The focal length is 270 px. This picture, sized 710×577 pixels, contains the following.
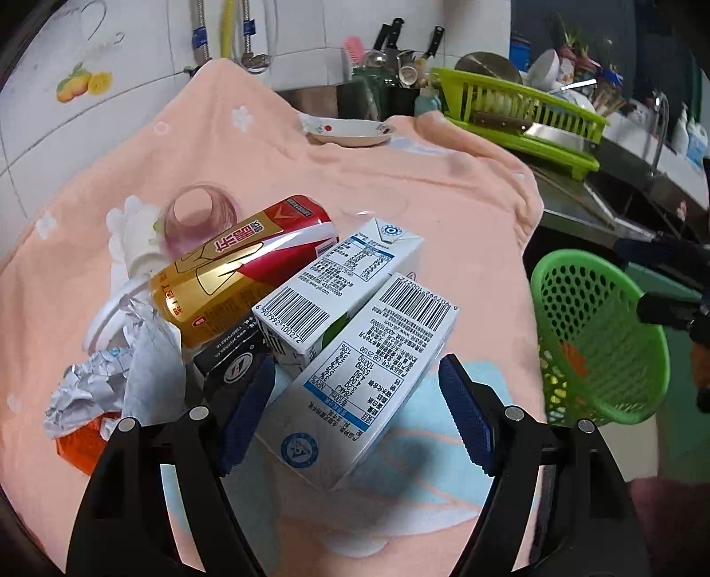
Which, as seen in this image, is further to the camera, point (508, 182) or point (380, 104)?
point (380, 104)

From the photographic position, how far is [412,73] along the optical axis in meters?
0.52

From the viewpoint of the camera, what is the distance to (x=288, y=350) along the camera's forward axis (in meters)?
0.13

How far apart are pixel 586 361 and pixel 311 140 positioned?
678 millimetres

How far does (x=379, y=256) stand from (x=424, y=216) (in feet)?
0.56

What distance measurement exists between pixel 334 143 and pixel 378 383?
0.47 metres

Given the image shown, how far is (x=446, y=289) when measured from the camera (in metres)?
0.23

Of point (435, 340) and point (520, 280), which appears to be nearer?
point (435, 340)

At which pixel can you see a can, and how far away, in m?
[240, 266], 0.166 m

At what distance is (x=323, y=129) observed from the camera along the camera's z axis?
53.5cm

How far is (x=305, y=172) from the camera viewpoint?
389 mm

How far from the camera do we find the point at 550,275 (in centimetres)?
32.6

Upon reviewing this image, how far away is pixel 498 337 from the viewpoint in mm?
192

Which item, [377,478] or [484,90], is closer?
[377,478]

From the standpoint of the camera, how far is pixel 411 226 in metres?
0.29

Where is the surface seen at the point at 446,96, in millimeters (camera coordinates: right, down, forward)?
(184, -395, 444)

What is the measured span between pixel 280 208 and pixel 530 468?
0.21 metres

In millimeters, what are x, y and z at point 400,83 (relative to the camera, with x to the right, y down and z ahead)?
(110, -519, 549)
